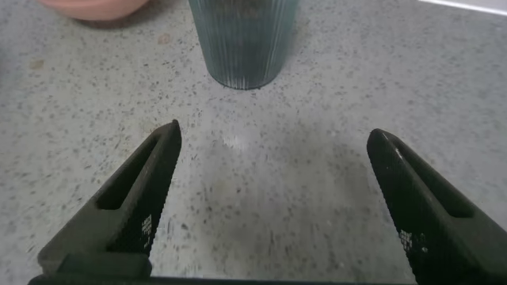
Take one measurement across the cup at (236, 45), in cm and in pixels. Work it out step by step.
Real size: about 7.0 cm
Endpoints: (200, 45), (287, 45)
Size in the image = 287 - 200 = 87 px
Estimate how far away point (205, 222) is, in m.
0.172
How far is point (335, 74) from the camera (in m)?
0.238
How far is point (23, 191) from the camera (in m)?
0.175
